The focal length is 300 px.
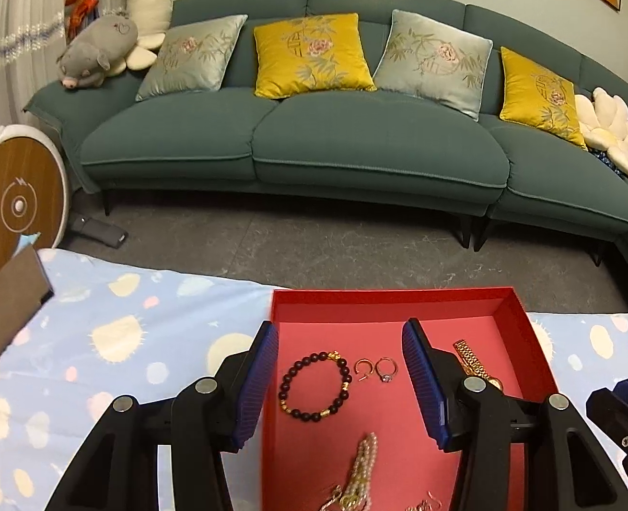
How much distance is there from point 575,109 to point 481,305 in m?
1.252

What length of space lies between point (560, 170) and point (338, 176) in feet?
2.282

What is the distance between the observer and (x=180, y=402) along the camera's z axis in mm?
70

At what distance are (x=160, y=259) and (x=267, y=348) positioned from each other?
3.056 ft

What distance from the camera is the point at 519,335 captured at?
0.771 feet

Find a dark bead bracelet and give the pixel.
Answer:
(315, 391)

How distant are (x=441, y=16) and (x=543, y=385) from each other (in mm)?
1408

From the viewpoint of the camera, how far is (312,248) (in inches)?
36.87

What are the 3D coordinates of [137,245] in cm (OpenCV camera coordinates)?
(-64.4, -3.5, 94.4)

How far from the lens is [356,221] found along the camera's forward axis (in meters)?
1.030

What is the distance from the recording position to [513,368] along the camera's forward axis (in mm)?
236

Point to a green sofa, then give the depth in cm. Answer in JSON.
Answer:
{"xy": [364, 138], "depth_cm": 70.4}

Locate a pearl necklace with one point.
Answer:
(357,479)

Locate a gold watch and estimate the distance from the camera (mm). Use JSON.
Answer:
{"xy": [473, 360], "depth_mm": 245}

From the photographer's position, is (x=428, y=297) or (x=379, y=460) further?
(x=428, y=297)

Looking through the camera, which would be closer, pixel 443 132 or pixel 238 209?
pixel 443 132

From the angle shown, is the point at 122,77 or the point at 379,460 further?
the point at 122,77

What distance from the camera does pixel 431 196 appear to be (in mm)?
774

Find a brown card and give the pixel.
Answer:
(2, 311)

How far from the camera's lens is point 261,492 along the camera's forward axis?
136 mm

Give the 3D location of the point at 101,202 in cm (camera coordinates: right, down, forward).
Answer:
(-100.4, -24.2, 112.1)

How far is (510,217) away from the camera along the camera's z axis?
0.779m

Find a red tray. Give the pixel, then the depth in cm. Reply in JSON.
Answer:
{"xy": [388, 299], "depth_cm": 26.1}
